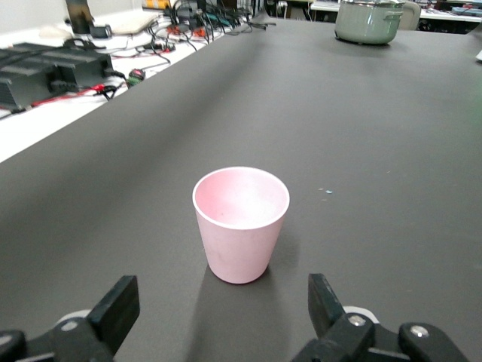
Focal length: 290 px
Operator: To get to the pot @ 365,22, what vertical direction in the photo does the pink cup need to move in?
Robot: up
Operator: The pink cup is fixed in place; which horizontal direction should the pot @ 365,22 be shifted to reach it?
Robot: left
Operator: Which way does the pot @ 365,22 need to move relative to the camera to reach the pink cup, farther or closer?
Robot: closer
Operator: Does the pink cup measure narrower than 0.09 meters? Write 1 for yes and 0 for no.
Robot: 1
